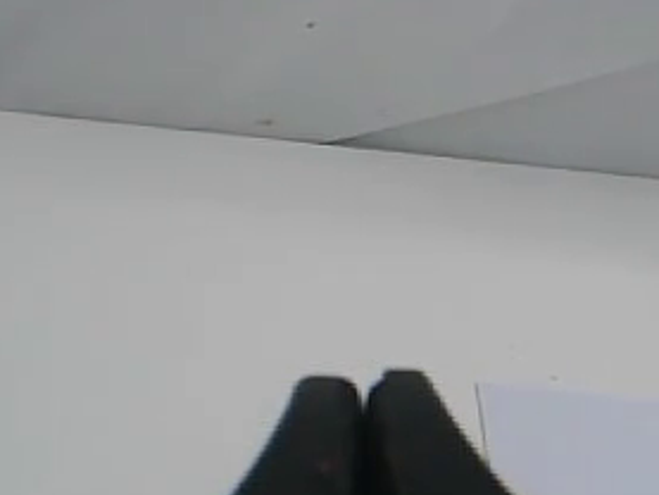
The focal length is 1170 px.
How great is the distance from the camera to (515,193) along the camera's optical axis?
0.68 meters

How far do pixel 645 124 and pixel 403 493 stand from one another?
66.4 cm

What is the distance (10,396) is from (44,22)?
0.30 m

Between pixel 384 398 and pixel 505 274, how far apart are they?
1.620 feet

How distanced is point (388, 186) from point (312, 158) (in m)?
0.05

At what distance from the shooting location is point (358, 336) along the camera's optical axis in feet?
1.75

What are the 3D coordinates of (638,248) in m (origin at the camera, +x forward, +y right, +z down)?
(0.640, 0.169, 0.001)

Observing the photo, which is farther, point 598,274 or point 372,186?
point 372,186

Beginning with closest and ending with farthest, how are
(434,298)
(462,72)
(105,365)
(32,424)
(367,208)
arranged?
1. (32,424)
2. (105,365)
3. (434,298)
4. (367,208)
5. (462,72)

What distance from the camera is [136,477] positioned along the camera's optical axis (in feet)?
1.43

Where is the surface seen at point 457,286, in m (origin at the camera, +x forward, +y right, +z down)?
(0.582, 0.064, 0.019)

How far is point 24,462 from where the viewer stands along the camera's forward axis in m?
0.44

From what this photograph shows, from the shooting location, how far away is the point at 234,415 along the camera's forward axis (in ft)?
1.55

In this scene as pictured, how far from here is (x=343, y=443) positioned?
9.9 cm

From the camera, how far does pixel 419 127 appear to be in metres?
0.73

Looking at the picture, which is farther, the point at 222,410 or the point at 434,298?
the point at 434,298

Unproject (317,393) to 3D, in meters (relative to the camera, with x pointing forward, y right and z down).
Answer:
(0.112, -0.001, 0.014)

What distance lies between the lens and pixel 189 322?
52.9 centimetres

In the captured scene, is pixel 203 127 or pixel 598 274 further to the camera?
pixel 203 127

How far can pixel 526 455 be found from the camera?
46.9 centimetres

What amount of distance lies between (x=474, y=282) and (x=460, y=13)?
181mm

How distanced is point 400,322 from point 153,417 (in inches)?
5.23

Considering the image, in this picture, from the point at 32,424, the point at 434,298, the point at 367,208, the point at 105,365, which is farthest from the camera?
the point at 367,208
